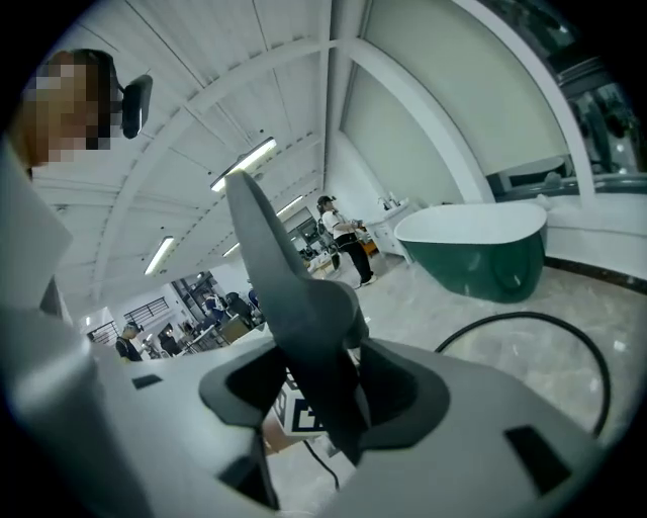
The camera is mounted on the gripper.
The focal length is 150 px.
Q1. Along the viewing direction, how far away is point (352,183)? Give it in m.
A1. About 3.263m

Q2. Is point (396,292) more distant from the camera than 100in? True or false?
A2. False

